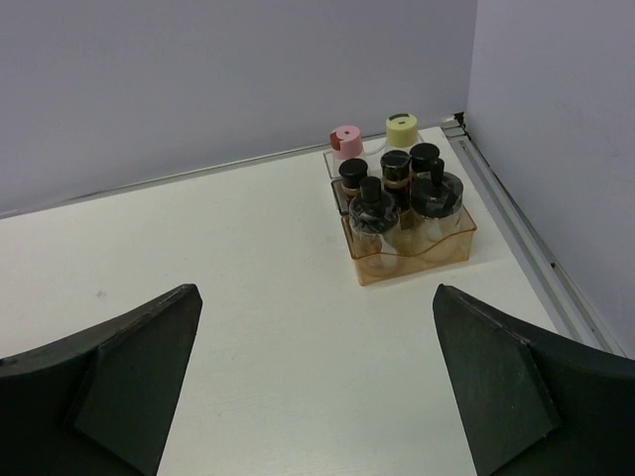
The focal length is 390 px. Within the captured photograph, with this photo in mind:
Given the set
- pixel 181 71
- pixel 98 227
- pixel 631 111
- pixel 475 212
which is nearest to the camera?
pixel 631 111

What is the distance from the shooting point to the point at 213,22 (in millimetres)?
623

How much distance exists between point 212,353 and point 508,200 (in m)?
0.499

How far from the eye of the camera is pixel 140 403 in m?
0.100

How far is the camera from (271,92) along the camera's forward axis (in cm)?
71.9

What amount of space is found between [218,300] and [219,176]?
0.300m

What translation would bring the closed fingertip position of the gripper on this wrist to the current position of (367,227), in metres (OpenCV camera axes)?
(0.064, -0.031, 0.322)

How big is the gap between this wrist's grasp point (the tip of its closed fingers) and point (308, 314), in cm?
37.8

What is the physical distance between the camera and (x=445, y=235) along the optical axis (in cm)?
48.5

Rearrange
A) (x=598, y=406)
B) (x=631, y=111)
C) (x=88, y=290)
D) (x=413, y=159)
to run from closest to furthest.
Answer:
1. (x=598, y=406)
2. (x=631, y=111)
3. (x=413, y=159)
4. (x=88, y=290)

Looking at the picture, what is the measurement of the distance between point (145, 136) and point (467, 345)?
0.779 metres

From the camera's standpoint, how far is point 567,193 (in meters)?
0.498

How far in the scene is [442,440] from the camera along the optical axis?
389 millimetres

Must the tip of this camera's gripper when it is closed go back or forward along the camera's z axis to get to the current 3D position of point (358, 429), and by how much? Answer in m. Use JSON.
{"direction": "forward", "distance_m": 0.262}

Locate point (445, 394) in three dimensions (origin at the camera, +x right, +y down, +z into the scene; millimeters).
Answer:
(142, 170, 418)

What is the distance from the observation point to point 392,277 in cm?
53.0

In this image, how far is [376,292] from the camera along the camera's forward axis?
20.55 inches

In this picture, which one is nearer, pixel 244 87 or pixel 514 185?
pixel 514 185

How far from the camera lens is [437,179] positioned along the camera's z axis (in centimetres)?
45.8

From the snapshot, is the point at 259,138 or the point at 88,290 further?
the point at 259,138

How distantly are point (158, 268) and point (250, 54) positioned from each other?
39.2cm

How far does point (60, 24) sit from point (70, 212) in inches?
13.71

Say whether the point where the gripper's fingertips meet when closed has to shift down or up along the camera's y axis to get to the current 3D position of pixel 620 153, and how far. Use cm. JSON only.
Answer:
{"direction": "up", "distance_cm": 10.6}

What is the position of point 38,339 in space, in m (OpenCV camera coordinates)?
(-0.411, 0.154, 0.576)

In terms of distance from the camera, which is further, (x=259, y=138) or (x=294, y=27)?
(x=259, y=138)

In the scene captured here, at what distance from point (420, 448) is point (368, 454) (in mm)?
52

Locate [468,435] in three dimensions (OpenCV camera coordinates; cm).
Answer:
(4.6, 5.9, 11.4)
